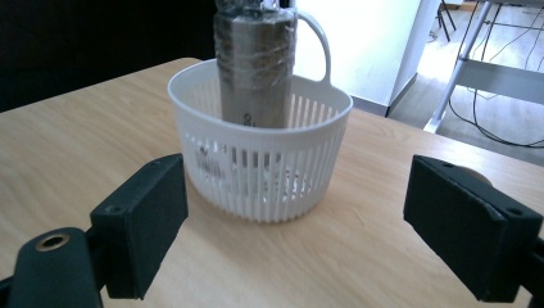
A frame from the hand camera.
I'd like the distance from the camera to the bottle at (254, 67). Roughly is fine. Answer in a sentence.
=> I'd say 0.19 m.
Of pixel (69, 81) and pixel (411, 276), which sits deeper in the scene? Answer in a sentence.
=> Pixel (69, 81) is the farther one.
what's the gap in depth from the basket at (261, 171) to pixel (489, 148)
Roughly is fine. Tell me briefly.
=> About 1.31 m further away.
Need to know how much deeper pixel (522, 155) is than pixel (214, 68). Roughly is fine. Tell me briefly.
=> About 1.20 m further away.
